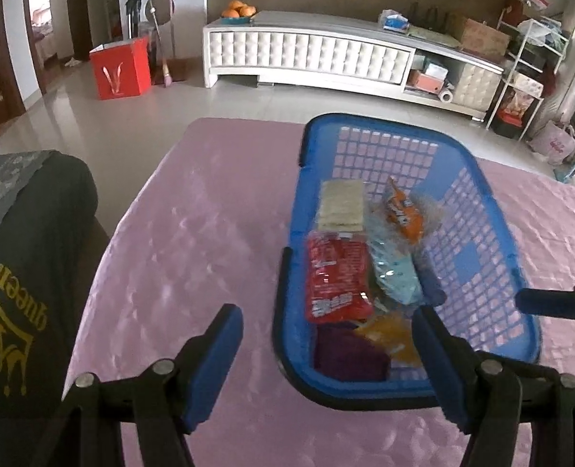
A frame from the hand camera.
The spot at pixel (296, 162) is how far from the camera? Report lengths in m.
0.43 m
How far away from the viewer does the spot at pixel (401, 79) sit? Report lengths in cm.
136 cm
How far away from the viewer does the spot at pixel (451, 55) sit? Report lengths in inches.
46 in
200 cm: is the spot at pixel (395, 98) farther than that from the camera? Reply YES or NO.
NO
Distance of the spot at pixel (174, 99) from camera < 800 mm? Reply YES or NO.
NO
